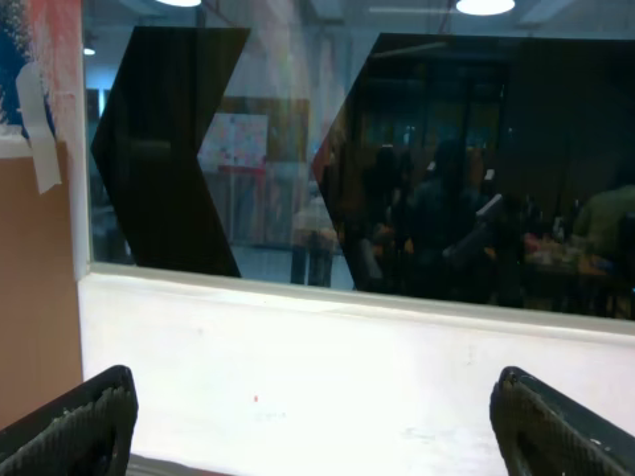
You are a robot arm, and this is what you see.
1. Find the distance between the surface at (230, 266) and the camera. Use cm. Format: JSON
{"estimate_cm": 76.4}
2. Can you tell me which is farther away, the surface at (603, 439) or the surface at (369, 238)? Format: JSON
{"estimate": "surface at (369, 238)"}
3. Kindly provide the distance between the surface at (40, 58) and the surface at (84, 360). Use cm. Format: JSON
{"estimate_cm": 53.9}
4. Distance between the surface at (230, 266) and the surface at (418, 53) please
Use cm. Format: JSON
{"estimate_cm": 46.3}
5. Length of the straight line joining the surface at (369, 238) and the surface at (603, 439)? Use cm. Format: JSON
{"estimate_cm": 64.6}
